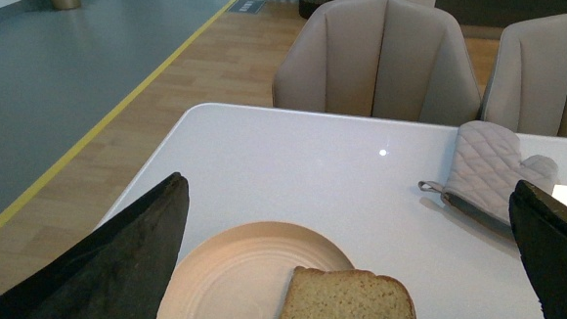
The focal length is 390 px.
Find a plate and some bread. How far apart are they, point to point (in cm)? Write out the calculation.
Plate: at (228, 288), depth ≈ 45.5 cm
Bread: at (361, 302), depth ≈ 39.2 cm
Difference across the image ≈ 14.9 cm
Depth difference = 45.5 - 39.2 = 6.3 cm
Straight-line distance = sqrt(difference across the image^2 + depth difference^2) = sqrt(14.9^2 + 6.3^2) = 16.2 cm
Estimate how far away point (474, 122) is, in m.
0.72
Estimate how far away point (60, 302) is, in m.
0.06
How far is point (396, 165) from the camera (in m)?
0.66
